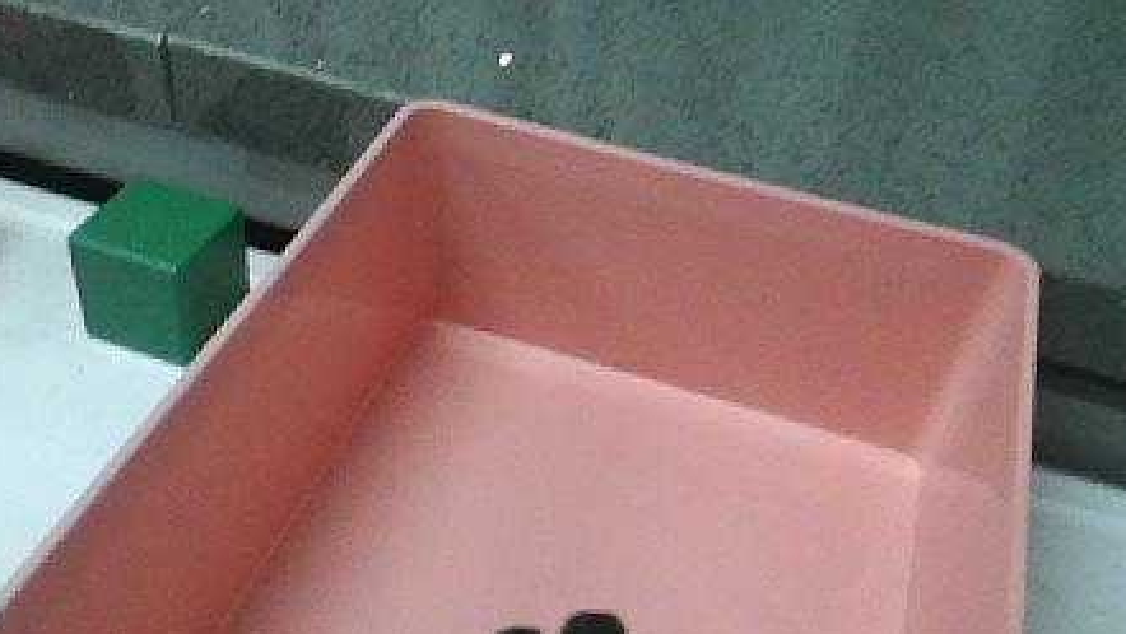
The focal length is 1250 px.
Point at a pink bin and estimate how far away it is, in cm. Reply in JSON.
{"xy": [551, 378], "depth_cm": 51.8}
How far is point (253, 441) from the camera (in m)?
0.403
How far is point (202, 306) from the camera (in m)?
0.501
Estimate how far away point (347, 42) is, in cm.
52.2
